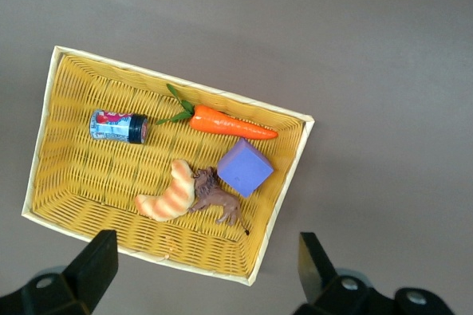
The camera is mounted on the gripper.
fingers to the yellow basket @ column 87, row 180 forward along the approach axis	0.36m.
the orange carrot @ column 209, row 120 vertical offset from gripper line, tool frame	Up 0.03m.
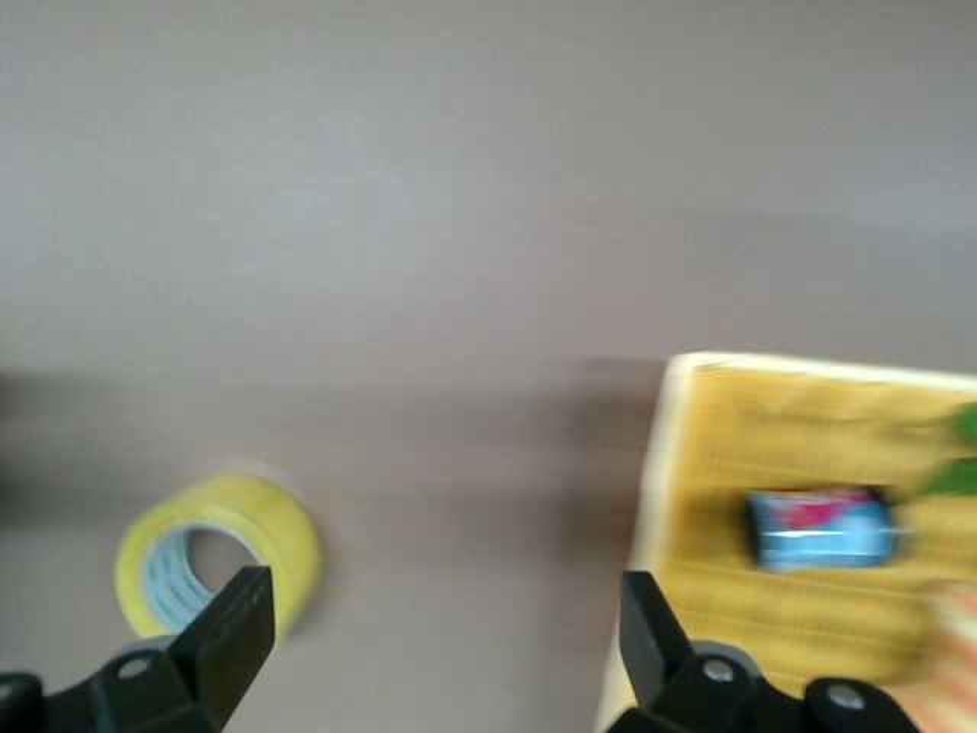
fingers to the tape forward along the approach axis	0.21m.
the tape vertical offset from gripper line, tool frame	Down 0.11m.
